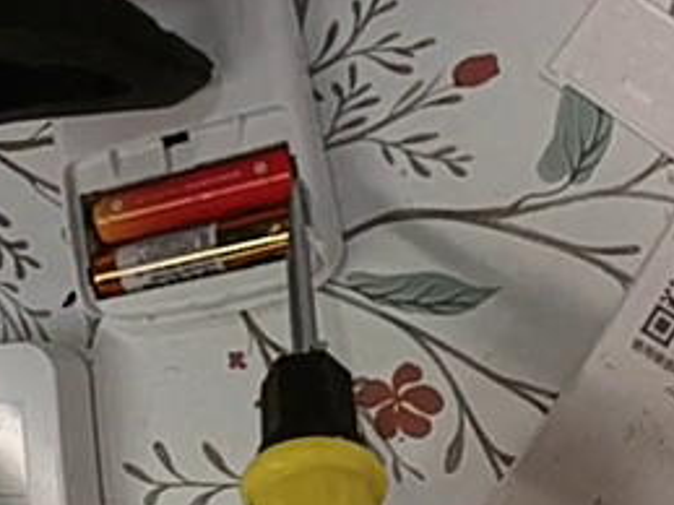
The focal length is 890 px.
* **camera range to the spot at (253, 180):** 6.5 in
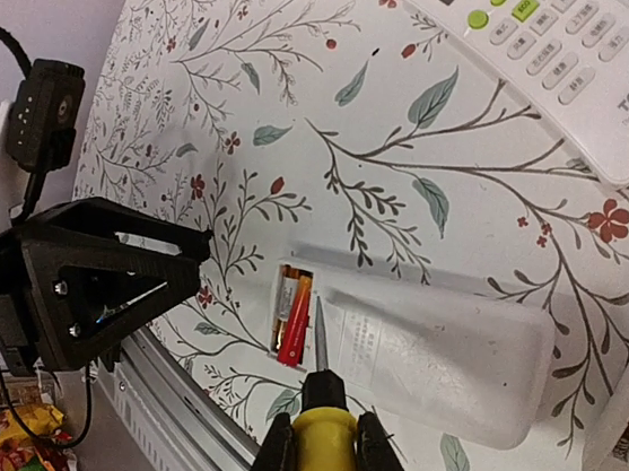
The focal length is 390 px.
* **camera range to the spot at (478, 35):** 4.9 in
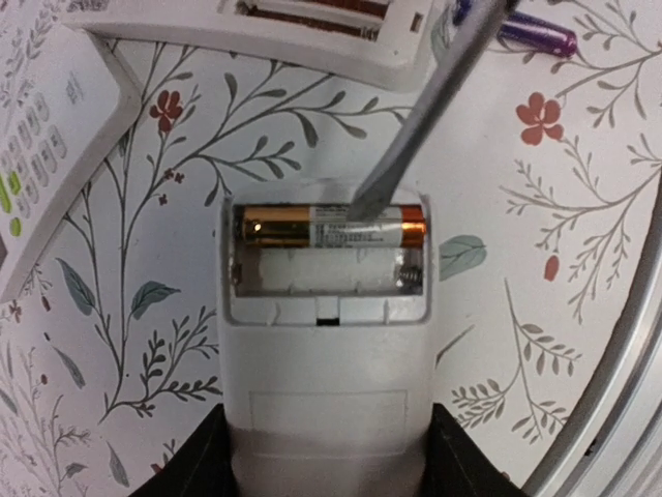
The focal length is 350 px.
* **camera range to the spot at (212, 413):** 3.3 in
